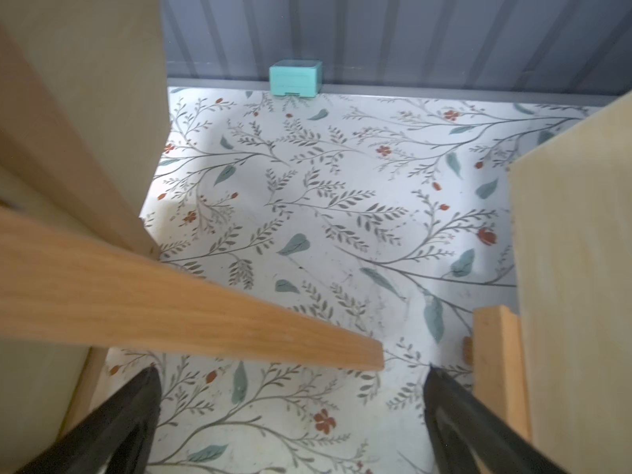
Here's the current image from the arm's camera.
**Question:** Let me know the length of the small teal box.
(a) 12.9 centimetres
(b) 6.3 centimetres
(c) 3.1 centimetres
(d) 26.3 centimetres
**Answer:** b

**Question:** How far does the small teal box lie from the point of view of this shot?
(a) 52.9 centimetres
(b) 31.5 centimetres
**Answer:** b

